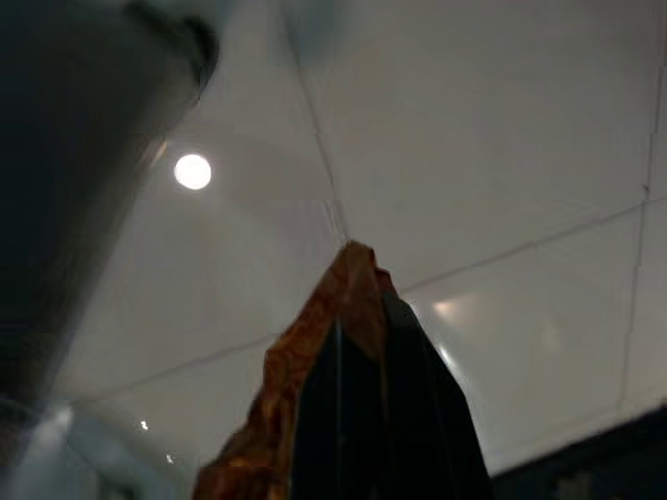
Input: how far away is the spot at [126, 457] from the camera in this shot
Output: 88.4 centimeters
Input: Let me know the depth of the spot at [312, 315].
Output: 13.2 centimeters
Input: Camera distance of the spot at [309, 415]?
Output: 7.6 centimeters
